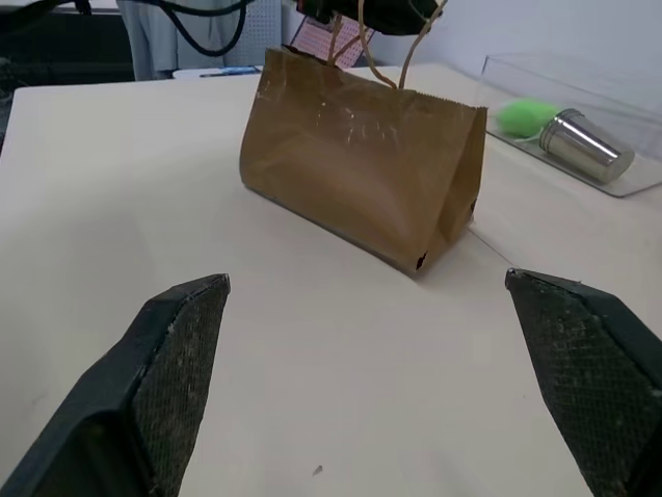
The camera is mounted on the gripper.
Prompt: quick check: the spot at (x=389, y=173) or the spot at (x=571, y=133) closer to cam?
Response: That would be the spot at (x=389, y=173).

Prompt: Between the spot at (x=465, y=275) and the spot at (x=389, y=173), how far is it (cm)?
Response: Looks like 10.0 cm.

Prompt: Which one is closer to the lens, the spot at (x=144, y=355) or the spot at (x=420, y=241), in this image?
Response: The spot at (x=144, y=355) is nearer the lens.

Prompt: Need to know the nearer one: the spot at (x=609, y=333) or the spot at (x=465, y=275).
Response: The spot at (x=609, y=333), it seems.

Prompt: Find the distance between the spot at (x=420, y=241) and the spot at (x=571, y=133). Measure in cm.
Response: Roughly 32.8 cm in a straight line.

